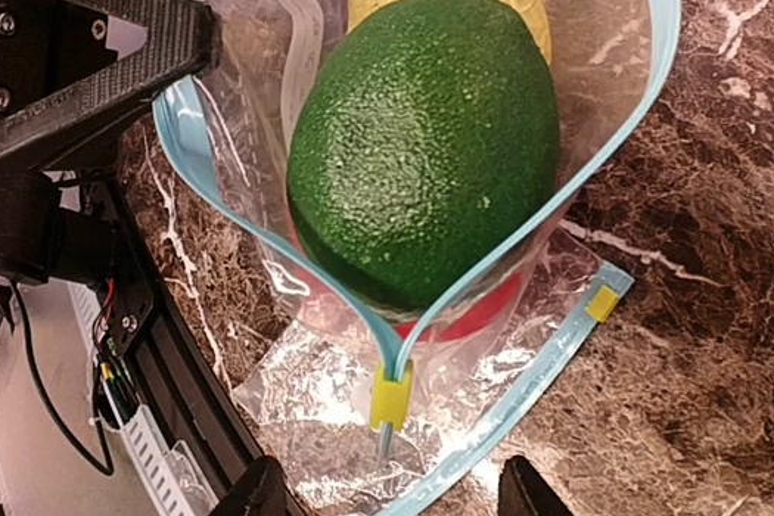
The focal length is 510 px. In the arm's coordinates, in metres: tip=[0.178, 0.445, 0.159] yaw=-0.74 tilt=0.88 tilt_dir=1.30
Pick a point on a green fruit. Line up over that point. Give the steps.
Green fruit: at (425, 146)
Going straight down, the gripper lands at: (545, 421)
Offset right in the picture ≈ 0.010 m, ignoring height (the point only appears left of the landing spot because of the viewpoint)
Offset up in the picture ≈ 0.070 m
Picture right, in the arm's axes = (cos(yaw), sin(yaw)) = (cos(-0.74), sin(-0.74)) = (0.738, -0.674)
Picture up, in the arm's axes = (-sin(yaw), cos(yaw)) = (0.674, 0.738)
Move = offset right × picture right + offset up × picture up = 0.010 × (0.738, -0.674) + 0.070 × (0.674, 0.738) = (0.055, 0.045) m
New position = tip + move = (0.178, 0.445) + (0.055, 0.045) = (0.233, 0.490) m
Length of the move = √(0.055² + 0.045²) = 0.071 m
Lined up to begin with (within 0.02 m)? 0.071 ≥ 0.02, so no
